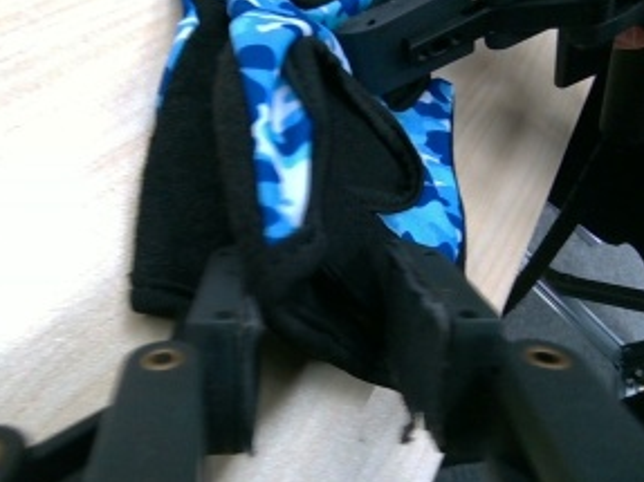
From where this photo was taken, how far away is pixel (41, 115)? Roughly is fine. Say it as you would aloud. One hundred six millimetres.
In this picture, how far from the camera is pixel (272, 256)? Roughly is fine. Say it as you would aloud. Seventy-one millimetres.
Tell me the distance between pixel (41, 115) and pixel (207, 21). Roughly is fine. Say it as you would aloud. Forty-seven millimetres.
What distance separates pixel (443, 19) from the camera? Roughly is fine. Say it as you would aloud. One hundred thirty-nine millimetres.
What depth would a depth sensor at the camera report for pixel (207, 21)? Roughly is fine. Say it as you would aloud. One hundred twenty-three millimetres.
Distance from camera to pixel (483, 102) minus distance to pixel (427, 350): what is it? Roughly is fine. Say it as you would aloud. One hundred thirty-eight millimetres.
Guess how far pixel (66, 113) is from the lens. Roughly is fine. Say it as you would aloud. One hundred nine millimetres.
Quick check: how far is pixel (427, 350) from pixel (272, 256)? Roughly is fine. Say it as you would aloud. Twenty-six millimetres.
